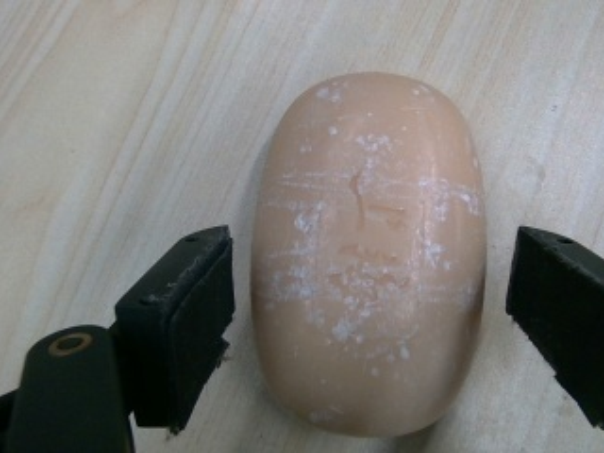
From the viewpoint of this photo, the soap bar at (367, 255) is 92 millimetres away.
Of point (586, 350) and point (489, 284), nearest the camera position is point (586, 350).
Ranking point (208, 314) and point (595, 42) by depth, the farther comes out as point (595, 42).
